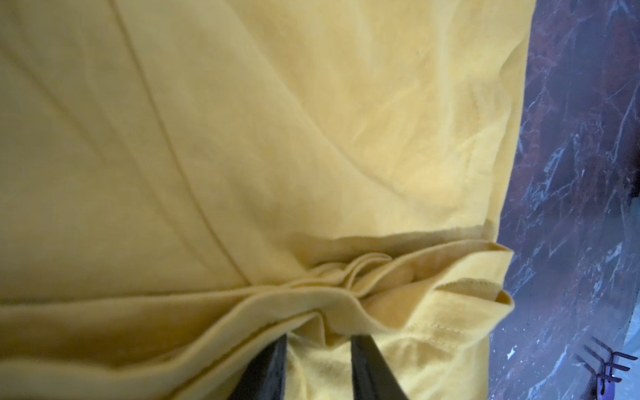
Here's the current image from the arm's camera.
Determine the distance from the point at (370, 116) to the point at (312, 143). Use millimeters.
The distance is about 28 millimeters.

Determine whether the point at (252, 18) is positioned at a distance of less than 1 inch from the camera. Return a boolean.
false

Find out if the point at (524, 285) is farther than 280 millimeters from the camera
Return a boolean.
false

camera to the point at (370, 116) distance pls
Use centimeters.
I'd estimate 9.3 centimeters.

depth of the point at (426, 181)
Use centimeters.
Looks like 10.9 centimeters.

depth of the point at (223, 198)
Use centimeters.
7.5 centimeters, roughly.

